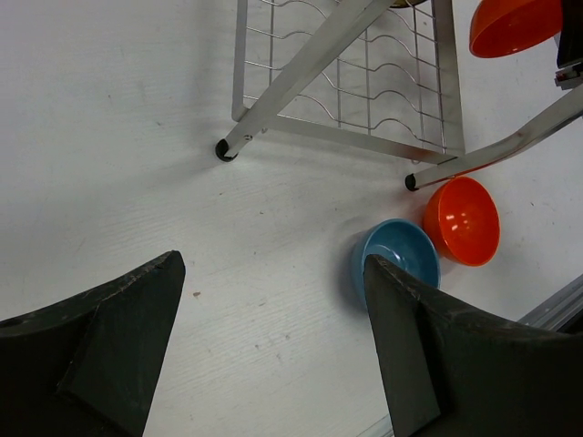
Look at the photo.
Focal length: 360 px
Input: Which way should a virtual pan shift the view, left or right, so that the blue bowl at [397, 240] drifts toward the centre?
Output: Right.
Input: Suppose you stand behind the camera facing the same way. Which shoulder, left or right, is the blue bowl at [397, 240] closer to?
Output: Right.
